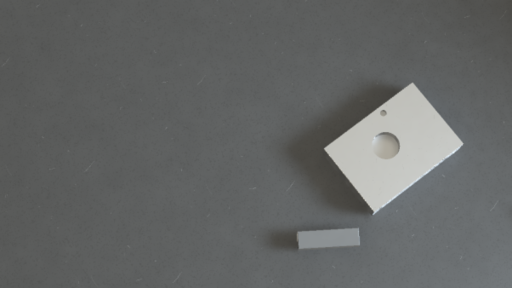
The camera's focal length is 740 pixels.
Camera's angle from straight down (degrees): 15
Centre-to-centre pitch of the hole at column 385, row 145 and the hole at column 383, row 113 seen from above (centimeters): 5.3
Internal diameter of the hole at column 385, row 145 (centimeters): 4.4
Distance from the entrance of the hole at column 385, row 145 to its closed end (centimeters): 1.5
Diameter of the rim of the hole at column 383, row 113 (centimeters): 1.0
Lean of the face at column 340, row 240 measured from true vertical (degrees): 90
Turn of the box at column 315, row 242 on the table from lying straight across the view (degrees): 3
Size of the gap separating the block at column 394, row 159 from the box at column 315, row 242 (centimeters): 3.3
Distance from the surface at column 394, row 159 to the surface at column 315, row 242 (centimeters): 18.0
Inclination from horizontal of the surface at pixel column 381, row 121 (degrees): 0
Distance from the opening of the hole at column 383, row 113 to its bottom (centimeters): 0.7
